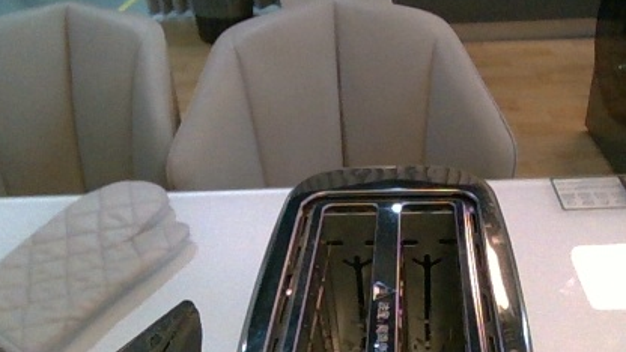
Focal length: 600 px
Along the tool axis, the toaster seen at [382, 327] sits beyond the tool tip by 17 centimeters.
Relative to the end effector, the toaster seen at [382, 327] falls on the left.
The gripper's vertical error to the toaster seen at [382, 327], expressed in its own frame, is 15 centimeters down.
